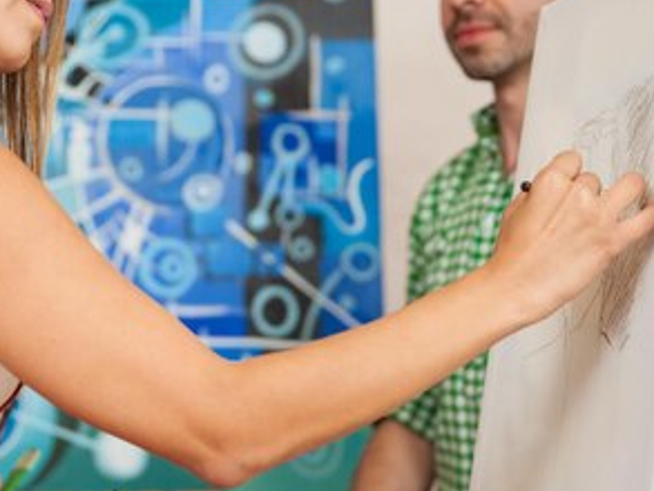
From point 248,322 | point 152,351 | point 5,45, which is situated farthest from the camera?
point 248,322

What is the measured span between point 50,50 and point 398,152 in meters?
2.09

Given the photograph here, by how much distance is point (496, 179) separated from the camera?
6.90 feet

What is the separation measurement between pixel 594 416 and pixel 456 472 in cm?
75

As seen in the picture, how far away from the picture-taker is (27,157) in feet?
4.74

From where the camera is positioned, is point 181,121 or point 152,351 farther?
point 181,121

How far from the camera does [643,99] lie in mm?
1289

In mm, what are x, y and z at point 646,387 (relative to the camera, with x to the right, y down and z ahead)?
(248, 110, 1191)

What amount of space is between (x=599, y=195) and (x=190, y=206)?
1938 millimetres

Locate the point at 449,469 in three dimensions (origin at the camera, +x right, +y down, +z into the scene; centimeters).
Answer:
(17, 30, 205)

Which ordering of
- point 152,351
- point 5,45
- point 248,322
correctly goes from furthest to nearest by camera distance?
point 248,322 → point 5,45 → point 152,351

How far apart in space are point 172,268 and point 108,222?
0.55 ft

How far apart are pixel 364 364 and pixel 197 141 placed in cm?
208

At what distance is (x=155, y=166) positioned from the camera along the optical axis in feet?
10.2

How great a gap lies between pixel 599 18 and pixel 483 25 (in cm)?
82

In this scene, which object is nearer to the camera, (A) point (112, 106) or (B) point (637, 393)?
(B) point (637, 393)

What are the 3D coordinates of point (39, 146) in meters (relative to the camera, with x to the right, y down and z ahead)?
(-0.28, -0.10, 1.44)

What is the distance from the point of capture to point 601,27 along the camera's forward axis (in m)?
1.44

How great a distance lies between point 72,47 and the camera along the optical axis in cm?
315

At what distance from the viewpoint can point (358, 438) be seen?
121 inches

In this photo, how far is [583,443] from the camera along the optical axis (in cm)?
130

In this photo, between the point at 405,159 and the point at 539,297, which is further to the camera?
the point at 405,159

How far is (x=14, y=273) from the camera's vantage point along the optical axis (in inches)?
40.6
